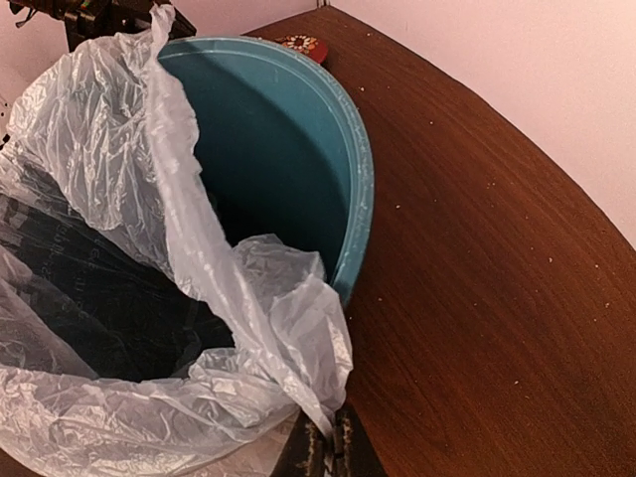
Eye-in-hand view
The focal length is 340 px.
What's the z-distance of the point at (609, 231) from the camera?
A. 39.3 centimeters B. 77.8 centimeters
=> A
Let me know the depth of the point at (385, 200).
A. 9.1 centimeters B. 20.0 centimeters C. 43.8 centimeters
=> C
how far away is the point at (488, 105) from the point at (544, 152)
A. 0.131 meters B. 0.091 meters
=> A
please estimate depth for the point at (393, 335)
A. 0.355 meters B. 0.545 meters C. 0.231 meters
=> A
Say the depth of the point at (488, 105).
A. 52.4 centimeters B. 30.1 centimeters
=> A
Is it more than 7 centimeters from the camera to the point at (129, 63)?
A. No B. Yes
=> B
